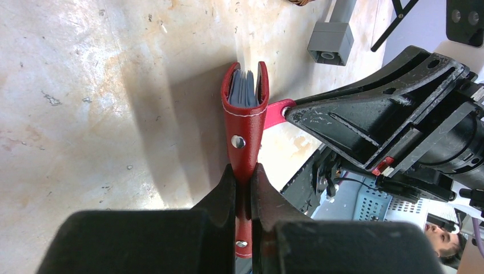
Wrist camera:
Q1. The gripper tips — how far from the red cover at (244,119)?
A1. 2.1 inches

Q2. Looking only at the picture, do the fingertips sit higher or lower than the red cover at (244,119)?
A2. lower

